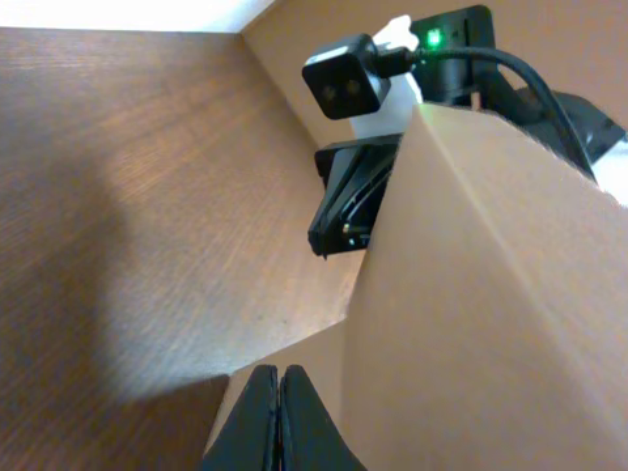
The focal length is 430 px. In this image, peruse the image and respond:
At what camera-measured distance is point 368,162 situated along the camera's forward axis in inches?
9.84

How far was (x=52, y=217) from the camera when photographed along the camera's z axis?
0.780 ft

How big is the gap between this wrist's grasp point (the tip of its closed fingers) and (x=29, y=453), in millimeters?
147

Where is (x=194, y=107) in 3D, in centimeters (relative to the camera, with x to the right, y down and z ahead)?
(-13.6, -14.5, 47.5)

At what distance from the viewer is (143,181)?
12.95 inches

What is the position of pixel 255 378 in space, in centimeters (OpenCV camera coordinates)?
(-1.2, 2.9, 8.4)

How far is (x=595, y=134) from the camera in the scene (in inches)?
11.74

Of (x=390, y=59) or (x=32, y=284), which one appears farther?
(x=390, y=59)

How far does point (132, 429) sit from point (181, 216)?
179 millimetres

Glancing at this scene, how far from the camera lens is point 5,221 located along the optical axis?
8.32 inches

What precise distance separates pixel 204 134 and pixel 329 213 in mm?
283

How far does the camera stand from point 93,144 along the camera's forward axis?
29.9cm

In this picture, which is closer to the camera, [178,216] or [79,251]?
[79,251]

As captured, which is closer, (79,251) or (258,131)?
(79,251)

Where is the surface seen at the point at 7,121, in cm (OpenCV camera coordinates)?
(-18.5, -6.9, 24.3)

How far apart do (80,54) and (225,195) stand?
17.8cm

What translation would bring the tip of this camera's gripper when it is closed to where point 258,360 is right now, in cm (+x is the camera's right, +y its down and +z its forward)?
(-3.7, 6.4, 23.7)

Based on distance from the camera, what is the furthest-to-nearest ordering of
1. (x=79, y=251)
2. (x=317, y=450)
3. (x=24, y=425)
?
(x=79, y=251) → (x=24, y=425) → (x=317, y=450)

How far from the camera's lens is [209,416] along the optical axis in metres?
0.267

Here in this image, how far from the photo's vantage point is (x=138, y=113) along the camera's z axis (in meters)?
0.370

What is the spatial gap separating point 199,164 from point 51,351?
25.6 centimetres

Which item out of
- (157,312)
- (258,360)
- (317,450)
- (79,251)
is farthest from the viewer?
(258,360)

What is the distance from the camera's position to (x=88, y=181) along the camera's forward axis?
27.7 centimetres

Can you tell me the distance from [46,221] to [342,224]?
6.62 inches

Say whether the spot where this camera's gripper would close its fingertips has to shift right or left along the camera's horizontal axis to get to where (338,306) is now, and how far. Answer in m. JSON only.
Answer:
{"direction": "right", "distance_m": 0.037}

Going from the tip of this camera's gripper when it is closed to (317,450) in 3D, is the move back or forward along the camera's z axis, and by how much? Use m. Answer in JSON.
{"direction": "back", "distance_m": 0.036}

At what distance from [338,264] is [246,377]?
33.8cm
